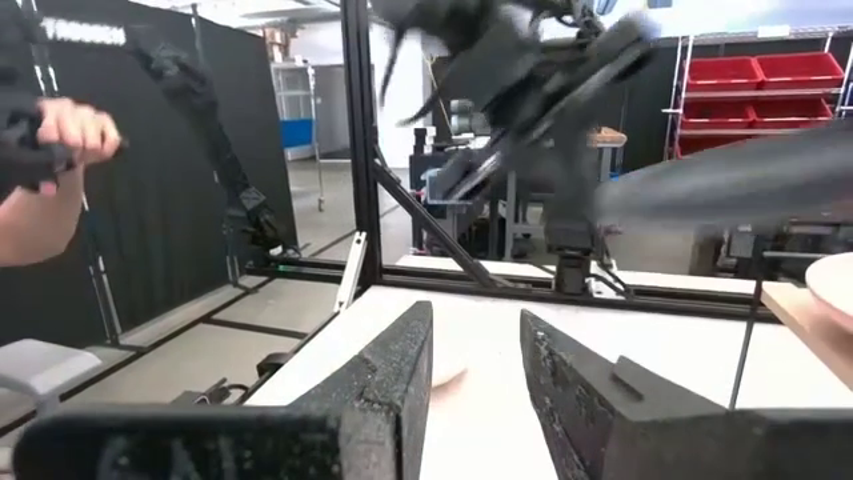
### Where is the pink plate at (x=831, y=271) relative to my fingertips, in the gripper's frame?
right 286 mm; down 75 mm; forward 194 mm

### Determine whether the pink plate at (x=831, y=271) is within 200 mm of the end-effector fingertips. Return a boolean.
false

